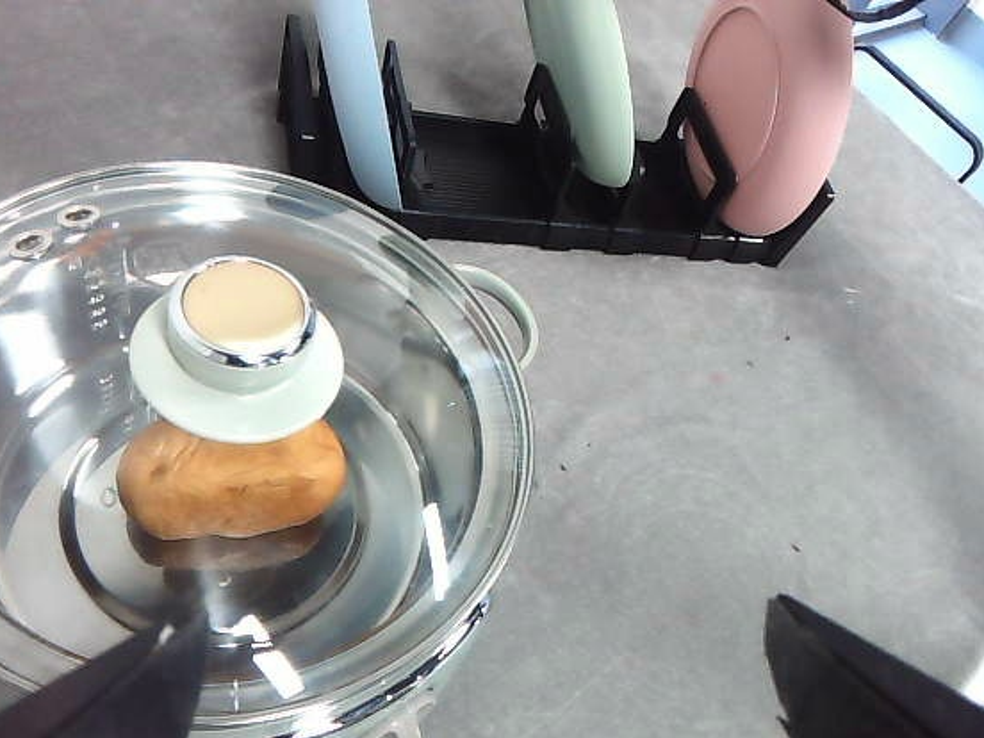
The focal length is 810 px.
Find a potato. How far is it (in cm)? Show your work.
Location: (236, 480)
Opposite edges: (118, 480), (344, 480)
Size in pixels = 344 - 118 = 226 px
Actual size ≈ 9.4 cm
Depth = focal length * actual size / size in pixels = 810 * 9.4 / 226 = 33.7 cm
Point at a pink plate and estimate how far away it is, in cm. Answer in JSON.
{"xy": [770, 107], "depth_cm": 55.7}
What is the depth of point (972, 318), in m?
0.752
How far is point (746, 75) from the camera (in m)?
0.586
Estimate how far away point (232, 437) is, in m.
0.273
